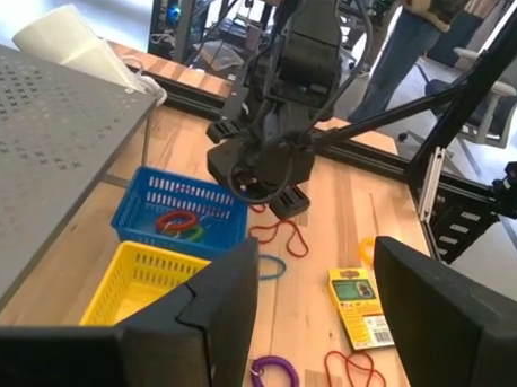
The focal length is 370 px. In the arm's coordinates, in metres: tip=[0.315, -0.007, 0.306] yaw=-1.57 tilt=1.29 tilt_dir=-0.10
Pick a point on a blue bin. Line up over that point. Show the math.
Blue bin: pixel (164, 191)
Where the gripper would land: below the image
Error right in the image ≈ -0.103 m
Error up in the image ≈ 0.322 m
Image right, in the arm's axes = (cos(yaw), sin(yaw)) = (cos(-1.57), sin(-1.57)) = (0.001, -1.000)
Image up, in the arm's axes = (-sin(yaw), cos(yaw)) = (1.000, 0.001)
Move = error right × image right + error up × image up = -0.103 × (0.001, -1.000) + 0.322 × (1.000, 0.001) = (0.322, 0.103) m
Goal = tip + move = (0.315, -0.007) + (0.322, 0.103) = (0.637, 0.096) m
Distance to move = √(0.322² + 0.103²) = 0.338 m
Lined up before the move (within 0.02 m)? 0.338 ≥ 0.02, so no
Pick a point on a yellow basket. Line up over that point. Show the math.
Yellow basket: pixel (148, 270)
Where the gripper would land: below the image
Error right in the image ≈ -0.085 m
Error up in the image ≈ 0.194 m
Image right, in the arm's axes = (cos(yaw), sin(yaw)) = (cos(-1.57), sin(-1.57)) = (0.001, -1.000)
Image up, in the arm's axes = (-sin(yaw), cos(yaw)) = (1.000, 0.001)
Move = error right × image right + error up × image up = -0.085 × (0.001, -1.000) + 0.194 × (1.000, 0.001) = (0.194, 0.085) m
Goal = tip + move = (0.315, -0.007) + (0.194, 0.085) = (0.509, 0.078) m
Distance to move = √(0.194² + 0.085²) = 0.212 m
Lined up before the move (within 0.02 m)? 0.212 ≥ 0.02, so no
